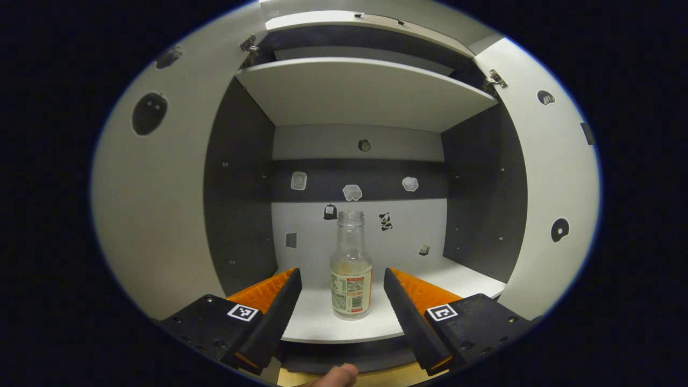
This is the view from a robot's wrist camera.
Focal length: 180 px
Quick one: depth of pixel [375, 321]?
0.200 m.

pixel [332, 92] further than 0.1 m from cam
Yes.

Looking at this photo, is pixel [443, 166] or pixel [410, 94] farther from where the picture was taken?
Pixel [443, 166].

